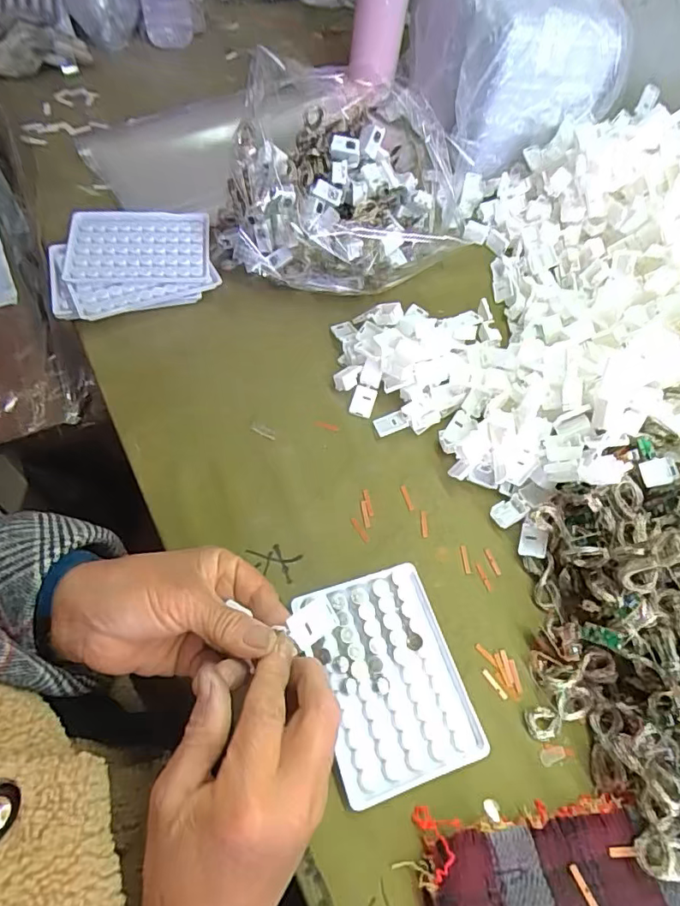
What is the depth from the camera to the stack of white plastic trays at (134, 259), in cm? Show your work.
Opposite edges: (49, 277), (221, 277)
Real size parallel to the image plane ≈ 16.4 cm
Apparent size = 221 − 49 = 172 px
Focal length ≈ 520 px
Distance from the camera = focal length × real size ÷ apparent size = 520 × 16.4 ÷ 172 = 49.6 cm
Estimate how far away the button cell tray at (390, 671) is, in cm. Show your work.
Opposite edges: (344, 581), (426, 784)
Real size parallel to the image plane ≈ 14.5 cm
Apparent size = √((426 − 344)² + (784 − 581)²) = 219 px
Distance from the camera = focal length × real size ÷ apparent size = 520 × 14.5 ÷ 219 = 34.4 cm
